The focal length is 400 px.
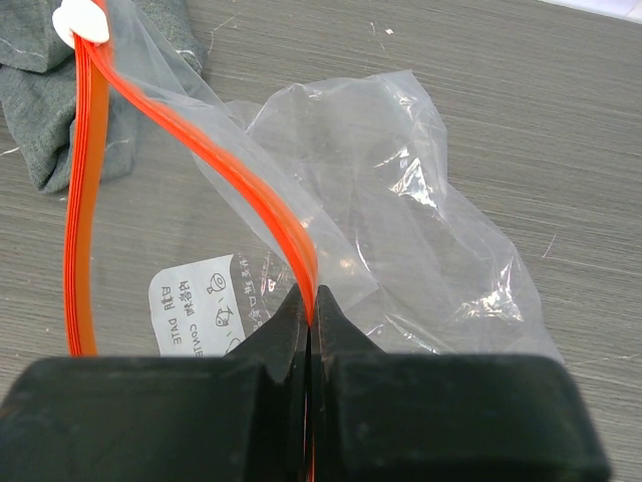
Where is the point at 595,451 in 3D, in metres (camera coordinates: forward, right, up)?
(0.030, 0.022, -0.016)

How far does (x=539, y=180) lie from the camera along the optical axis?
34.6 cm

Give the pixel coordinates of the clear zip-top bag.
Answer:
(400, 211)

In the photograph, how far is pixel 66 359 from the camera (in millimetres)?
35

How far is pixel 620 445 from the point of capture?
266 mm

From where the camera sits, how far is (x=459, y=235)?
1.007ft

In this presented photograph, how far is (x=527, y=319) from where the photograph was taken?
0.288 metres

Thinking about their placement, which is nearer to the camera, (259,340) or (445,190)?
(259,340)

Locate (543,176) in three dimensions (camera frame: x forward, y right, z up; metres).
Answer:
(0.348, 0.203, 0.062)

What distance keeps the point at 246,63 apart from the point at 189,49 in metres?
0.066

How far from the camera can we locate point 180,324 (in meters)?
0.262

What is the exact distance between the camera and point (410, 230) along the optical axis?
30.5 centimetres

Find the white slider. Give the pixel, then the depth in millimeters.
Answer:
[79, 20], 128 millimeters

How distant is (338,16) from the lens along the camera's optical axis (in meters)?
0.395

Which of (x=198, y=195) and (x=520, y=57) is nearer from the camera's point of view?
(x=198, y=195)

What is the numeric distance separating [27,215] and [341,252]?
0.227 m

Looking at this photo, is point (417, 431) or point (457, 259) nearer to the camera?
point (417, 431)

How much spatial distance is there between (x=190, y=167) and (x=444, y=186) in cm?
20.6

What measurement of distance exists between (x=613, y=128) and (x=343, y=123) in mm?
271
